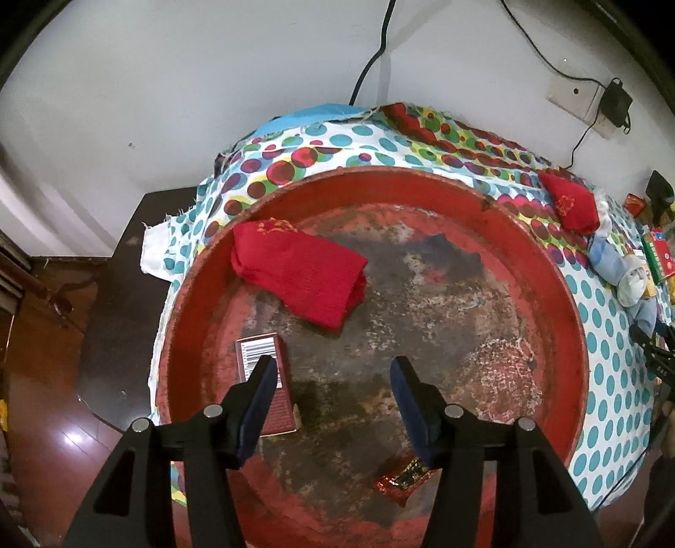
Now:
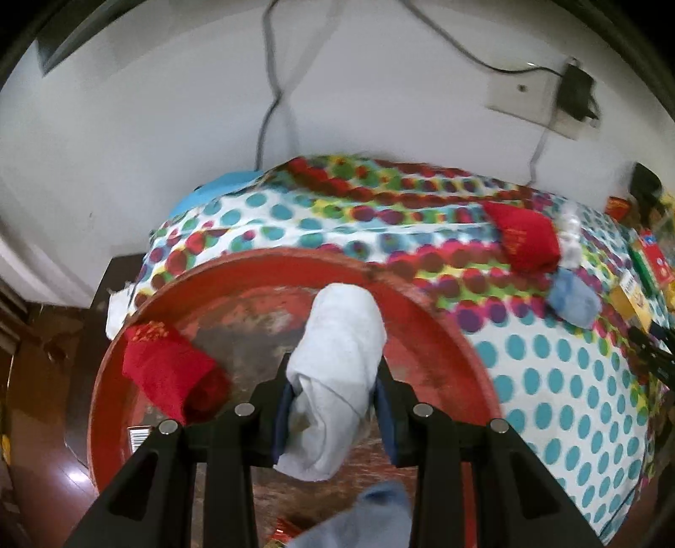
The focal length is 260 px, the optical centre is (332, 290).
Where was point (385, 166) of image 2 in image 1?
[463, 127]
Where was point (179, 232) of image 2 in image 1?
[279, 147]
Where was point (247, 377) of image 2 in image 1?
[379, 281]
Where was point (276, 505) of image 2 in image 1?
hidden
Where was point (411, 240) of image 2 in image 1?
[495, 189]
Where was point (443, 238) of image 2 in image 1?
[516, 193]
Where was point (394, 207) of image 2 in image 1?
[474, 162]
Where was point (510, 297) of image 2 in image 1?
[563, 247]
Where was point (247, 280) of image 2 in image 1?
[370, 194]
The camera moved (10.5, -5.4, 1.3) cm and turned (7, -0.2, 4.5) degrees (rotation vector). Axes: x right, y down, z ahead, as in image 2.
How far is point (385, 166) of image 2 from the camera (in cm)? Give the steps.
Same point in image 1: (463, 127)
Lens distortion: too large to triangulate
Depth ≈ 30.0 cm
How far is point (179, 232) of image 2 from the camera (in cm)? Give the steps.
Same point in image 1: (279, 147)
Lens distortion: too large to triangulate
Depth ≈ 25.2 cm
